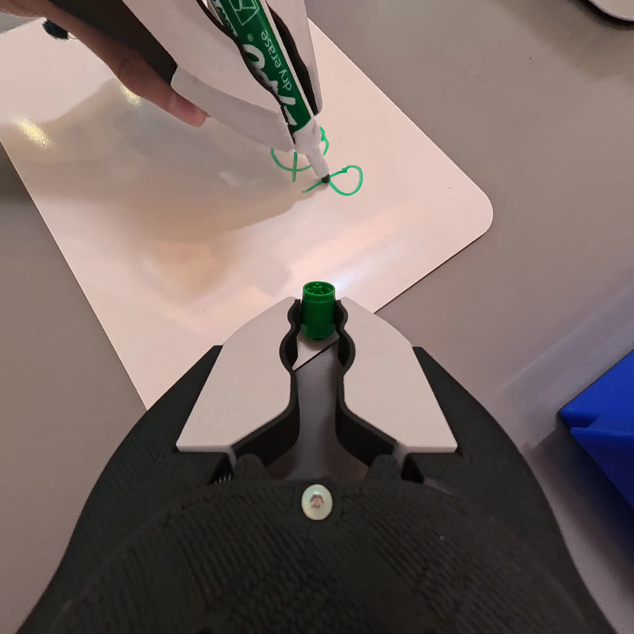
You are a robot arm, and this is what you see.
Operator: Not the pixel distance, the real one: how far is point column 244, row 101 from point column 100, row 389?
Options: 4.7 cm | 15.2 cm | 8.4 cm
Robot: 15.2 cm
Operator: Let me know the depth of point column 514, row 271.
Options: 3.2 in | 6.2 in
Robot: 6.2 in
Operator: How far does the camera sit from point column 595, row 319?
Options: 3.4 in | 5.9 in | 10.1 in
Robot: 5.9 in
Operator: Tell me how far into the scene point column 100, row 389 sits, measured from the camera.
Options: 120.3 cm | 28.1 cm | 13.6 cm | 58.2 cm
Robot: 13.6 cm
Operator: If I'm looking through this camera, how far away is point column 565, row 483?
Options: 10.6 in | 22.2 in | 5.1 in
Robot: 5.1 in
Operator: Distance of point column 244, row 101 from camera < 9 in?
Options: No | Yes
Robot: Yes
